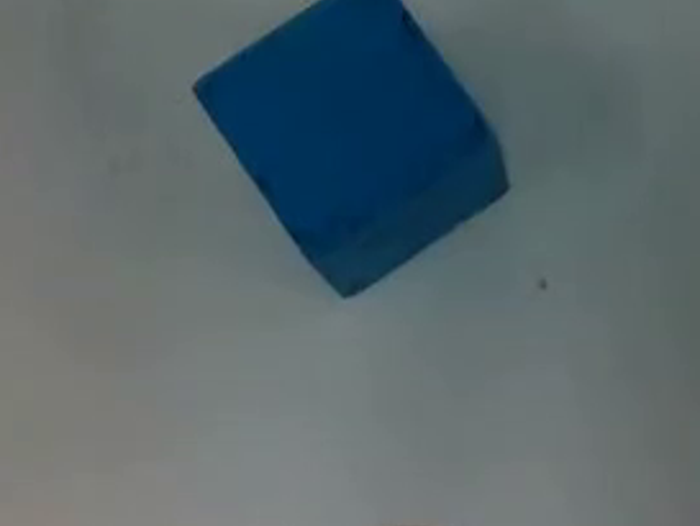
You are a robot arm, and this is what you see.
Input: the blue block near 344,129 how wide
A) 0.9 inches
B) 1.9 inches
Output: B) 1.9 inches
